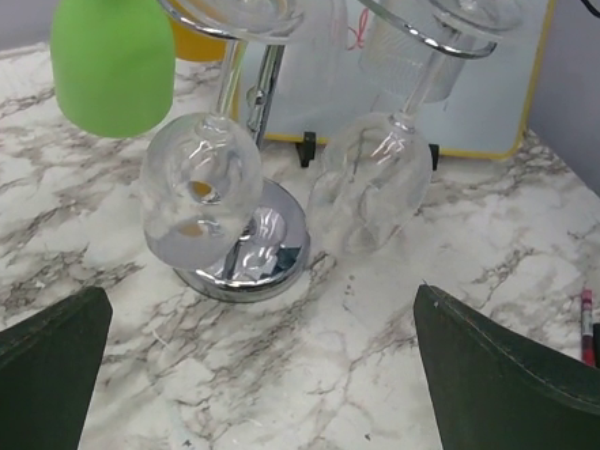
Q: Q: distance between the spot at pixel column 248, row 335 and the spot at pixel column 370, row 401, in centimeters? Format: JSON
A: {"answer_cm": 13}
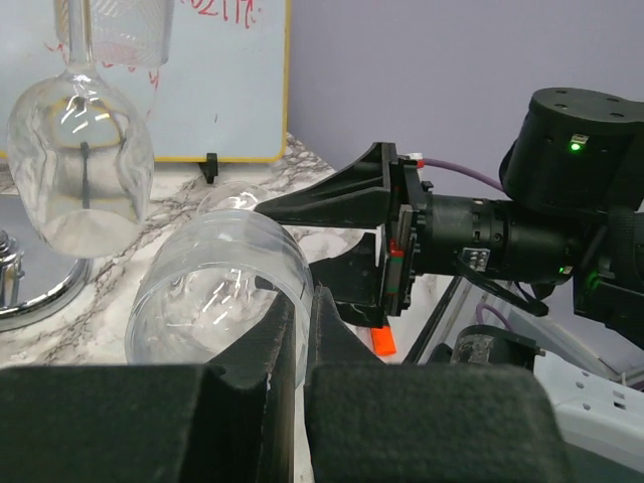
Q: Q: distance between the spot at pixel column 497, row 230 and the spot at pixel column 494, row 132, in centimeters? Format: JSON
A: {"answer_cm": 35}
